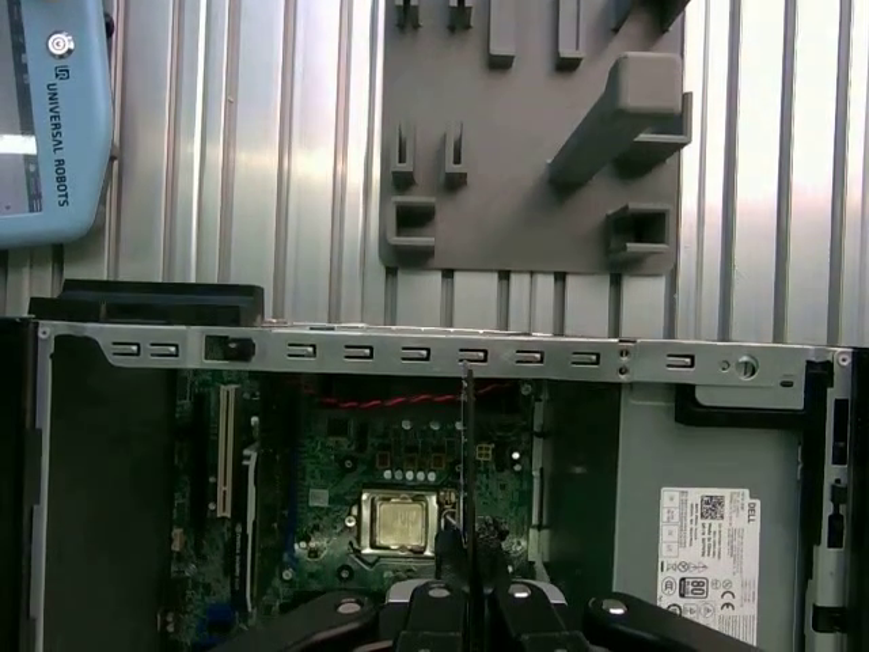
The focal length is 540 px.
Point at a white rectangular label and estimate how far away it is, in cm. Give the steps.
Location: (710, 526)
Edges: (659, 563), (758, 567)
Size in pixels = √((758 − 659)² + (567 − 563)²) = 99 px
Actual size ≈ 4.2 cm
Distance = focal length × actual size ÷ size in pixels = 540 × 4.2 ÷ 99 = 22.9 cm
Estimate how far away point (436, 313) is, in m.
0.375
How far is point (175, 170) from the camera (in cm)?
37.4
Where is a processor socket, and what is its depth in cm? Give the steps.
Location: (399, 519)
Edges: (360, 522), (437, 522)
Size in pixels = 437 − 360 = 77 px
Actual size ≈ 5.2 cm
Distance = focal length × actual size ÷ size in pixels = 540 × 5.2 ÷ 77 = 36.5 cm
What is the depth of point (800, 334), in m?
0.378
